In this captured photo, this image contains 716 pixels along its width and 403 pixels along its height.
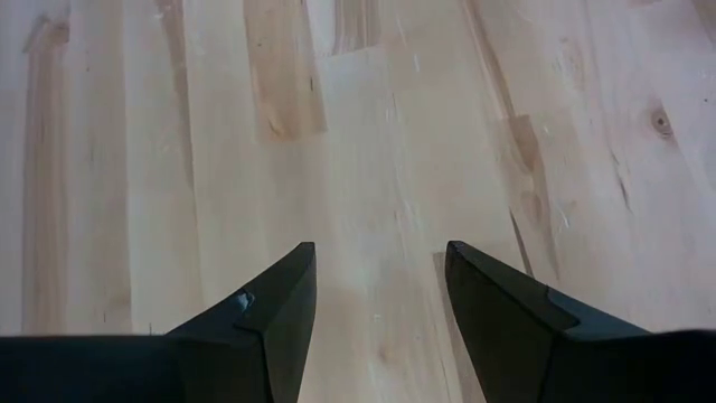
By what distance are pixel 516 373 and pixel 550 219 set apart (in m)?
0.132

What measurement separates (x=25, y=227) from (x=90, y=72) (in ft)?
0.369

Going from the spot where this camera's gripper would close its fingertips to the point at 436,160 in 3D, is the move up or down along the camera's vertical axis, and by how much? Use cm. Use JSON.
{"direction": "up", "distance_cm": 3.9}

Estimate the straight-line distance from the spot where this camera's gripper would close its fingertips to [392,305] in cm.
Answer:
8.7

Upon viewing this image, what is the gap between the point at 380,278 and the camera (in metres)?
0.191

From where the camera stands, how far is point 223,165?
0.220 meters

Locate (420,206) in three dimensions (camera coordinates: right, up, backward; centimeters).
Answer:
(3.3, -0.4, -19.5)

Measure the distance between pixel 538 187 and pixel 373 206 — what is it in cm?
8.6

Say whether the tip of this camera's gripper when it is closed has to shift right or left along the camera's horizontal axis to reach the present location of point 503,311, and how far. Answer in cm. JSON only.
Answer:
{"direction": "right", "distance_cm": 2.0}

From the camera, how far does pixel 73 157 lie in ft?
0.787

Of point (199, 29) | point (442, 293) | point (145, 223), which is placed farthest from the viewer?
point (199, 29)

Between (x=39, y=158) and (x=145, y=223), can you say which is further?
(x=39, y=158)

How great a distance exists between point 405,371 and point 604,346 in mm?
146

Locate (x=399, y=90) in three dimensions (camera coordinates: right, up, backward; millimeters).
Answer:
(25, 63, -211)

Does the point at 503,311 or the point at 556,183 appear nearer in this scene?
the point at 503,311

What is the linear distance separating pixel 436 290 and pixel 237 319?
5.52 inches

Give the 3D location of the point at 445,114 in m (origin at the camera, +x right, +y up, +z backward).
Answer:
(0.049, 0.047, -0.203)

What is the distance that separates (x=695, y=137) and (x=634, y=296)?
0.086 metres

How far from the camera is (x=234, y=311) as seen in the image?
0.213ft

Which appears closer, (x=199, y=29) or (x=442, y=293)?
(x=442, y=293)

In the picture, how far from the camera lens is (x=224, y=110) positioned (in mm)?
228

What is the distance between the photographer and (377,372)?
7.17 inches

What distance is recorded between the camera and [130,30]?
0.253m

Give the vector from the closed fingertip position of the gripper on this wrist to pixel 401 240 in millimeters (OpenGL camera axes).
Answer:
(13, -3, -84)

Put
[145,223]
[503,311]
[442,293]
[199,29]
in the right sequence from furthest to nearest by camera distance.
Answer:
[199,29]
[145,223]
[442,293]
[503,311]

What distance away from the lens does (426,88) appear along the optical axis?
208 mm

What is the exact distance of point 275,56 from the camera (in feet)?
0.753
